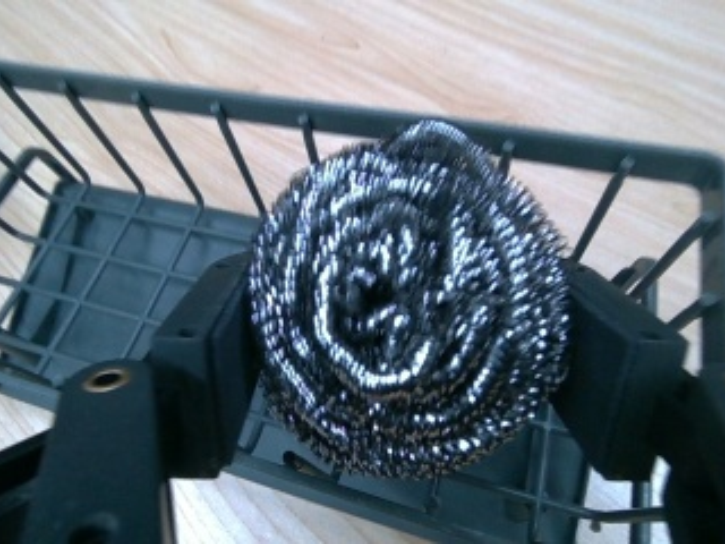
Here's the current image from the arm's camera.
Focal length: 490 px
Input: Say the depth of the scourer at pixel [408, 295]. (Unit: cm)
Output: It's roughly 7.3cm from the lens.
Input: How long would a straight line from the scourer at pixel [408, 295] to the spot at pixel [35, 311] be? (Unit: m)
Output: Around 0.186m, point to point.
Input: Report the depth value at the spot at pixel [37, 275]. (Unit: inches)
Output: 7.8in from the camera.
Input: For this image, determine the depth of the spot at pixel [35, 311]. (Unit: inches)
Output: 7.7in from the camera.
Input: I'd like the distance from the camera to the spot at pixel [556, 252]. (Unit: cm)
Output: 7.9cm.
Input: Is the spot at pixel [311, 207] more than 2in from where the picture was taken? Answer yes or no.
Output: yes
